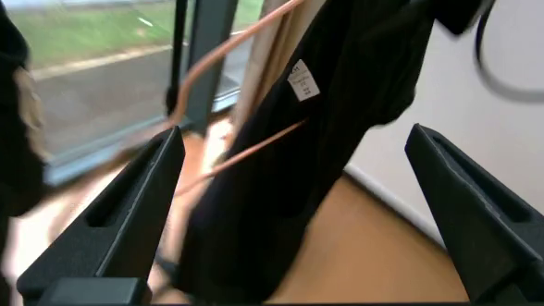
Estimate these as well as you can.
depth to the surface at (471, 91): 1.18 meters
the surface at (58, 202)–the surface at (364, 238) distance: 1.37 meters
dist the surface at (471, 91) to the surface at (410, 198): 0.59 meters
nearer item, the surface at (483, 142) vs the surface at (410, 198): the surface at (483, 142)
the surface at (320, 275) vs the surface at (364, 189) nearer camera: the surface at (320, 275)
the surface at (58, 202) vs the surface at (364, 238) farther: the surface at (364, 238)
